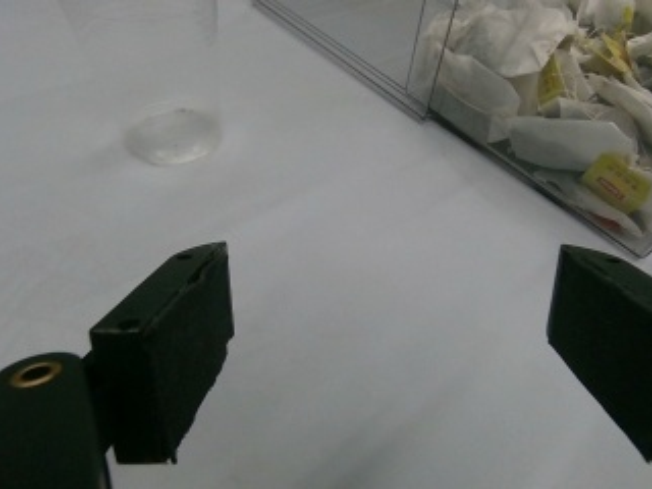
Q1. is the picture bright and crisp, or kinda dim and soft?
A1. kinda dim and soft

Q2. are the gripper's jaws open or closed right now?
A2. open

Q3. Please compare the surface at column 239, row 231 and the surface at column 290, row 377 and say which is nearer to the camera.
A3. The surface at column 290, row 377

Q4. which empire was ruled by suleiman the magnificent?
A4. the ottoman empire

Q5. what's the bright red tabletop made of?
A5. the surface is actually a whitish grey, not bright red, and its material isn't clear.

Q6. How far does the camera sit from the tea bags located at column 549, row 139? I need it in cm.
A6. 21 cm

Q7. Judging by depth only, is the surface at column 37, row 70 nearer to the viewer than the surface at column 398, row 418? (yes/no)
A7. No

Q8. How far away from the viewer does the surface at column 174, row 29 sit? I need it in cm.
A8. 18 cm

